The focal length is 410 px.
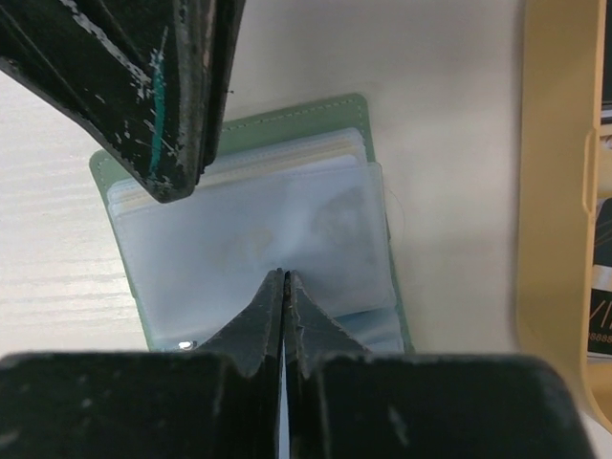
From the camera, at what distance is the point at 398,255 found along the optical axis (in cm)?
16.7

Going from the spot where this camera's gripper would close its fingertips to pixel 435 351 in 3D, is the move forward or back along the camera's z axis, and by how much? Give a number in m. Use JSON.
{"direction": "forward", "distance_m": 0.030}

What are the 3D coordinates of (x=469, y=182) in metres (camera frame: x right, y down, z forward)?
(0.065, -0.019, 0.166)

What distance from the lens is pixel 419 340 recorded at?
0.565ft

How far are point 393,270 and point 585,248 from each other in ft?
0.21

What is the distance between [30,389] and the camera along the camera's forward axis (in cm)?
3.1

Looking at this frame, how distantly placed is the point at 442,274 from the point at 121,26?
0.14 metres

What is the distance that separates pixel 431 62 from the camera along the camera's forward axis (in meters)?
0.16

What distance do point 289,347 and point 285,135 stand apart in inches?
3.56

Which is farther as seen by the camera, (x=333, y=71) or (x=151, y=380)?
(x=333, y=71)

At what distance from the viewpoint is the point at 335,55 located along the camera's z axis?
15.5cm

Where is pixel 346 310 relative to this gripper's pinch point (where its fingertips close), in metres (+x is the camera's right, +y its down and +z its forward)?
(0.023, 0.013, 0.005)

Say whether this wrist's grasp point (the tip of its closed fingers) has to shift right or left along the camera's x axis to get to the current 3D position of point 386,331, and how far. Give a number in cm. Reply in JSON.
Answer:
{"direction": "right", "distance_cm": 3.9}

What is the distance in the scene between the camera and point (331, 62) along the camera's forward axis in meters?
0.16

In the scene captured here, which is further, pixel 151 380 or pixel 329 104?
pixel 329 104

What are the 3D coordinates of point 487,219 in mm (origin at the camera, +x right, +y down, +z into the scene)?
(72, -4, 168)

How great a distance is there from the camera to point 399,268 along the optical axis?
0.17 m

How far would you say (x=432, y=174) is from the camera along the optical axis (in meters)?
0.16

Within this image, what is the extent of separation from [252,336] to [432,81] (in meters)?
0.12

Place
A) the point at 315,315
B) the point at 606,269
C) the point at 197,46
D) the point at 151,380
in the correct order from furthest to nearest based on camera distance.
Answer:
the point at 606,269 → the point at 315,315 → the point at 197,46 → the point at 151,380

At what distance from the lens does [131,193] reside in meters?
0.14

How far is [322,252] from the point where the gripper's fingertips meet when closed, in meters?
0.02

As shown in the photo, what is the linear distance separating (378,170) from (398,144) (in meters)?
0.02

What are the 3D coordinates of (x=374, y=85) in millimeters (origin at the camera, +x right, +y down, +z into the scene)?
(26, -55, 158)

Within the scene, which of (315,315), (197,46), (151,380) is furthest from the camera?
(315,315)
